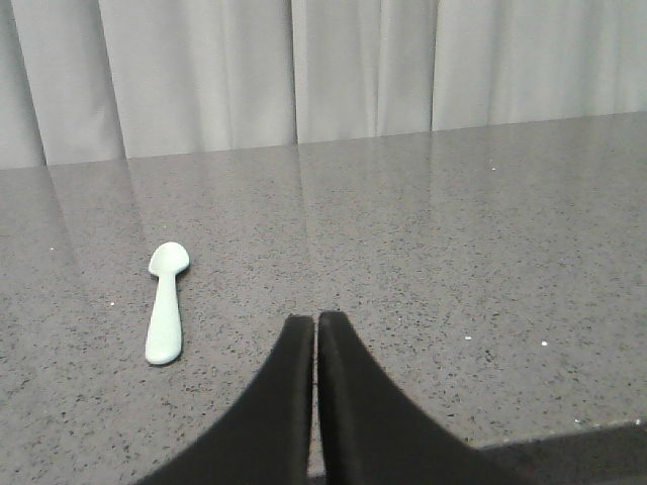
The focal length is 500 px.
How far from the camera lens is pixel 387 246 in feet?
1.46

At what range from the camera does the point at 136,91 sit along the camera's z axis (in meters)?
0.76

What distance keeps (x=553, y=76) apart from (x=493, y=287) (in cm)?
62.6

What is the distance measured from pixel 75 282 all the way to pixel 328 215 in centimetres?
24.2

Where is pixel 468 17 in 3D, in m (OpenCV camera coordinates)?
(0.241, -0.316, 0.780)

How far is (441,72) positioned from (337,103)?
17.4 cm

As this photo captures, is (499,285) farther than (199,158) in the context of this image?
No

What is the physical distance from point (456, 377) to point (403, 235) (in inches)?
7.64

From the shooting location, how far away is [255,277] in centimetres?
40.7

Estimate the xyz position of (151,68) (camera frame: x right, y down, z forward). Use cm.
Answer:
(-24.0, -23.1, 75.7)

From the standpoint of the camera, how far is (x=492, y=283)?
37.4 centimetres

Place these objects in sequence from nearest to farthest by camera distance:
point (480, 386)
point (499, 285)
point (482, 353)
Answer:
point (480, 386), point (482, 353), point (499, 285)

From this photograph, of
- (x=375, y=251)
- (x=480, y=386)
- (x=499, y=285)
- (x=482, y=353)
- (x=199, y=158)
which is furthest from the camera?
(x=199, y=158)

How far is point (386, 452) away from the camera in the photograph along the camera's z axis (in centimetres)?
6.6

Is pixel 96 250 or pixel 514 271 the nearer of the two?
pixel 514 271

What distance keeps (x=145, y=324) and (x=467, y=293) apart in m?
0.23

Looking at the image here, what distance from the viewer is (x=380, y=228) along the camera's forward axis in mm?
481

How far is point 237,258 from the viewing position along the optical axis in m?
0.44

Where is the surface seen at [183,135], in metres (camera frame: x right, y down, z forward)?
(-0.204, -0.138, 0.806)

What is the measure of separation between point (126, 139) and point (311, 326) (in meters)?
0.75

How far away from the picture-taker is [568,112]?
2.873ft

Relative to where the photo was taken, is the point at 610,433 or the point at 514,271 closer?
the point at 610,433

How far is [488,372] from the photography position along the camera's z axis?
0.934 ft
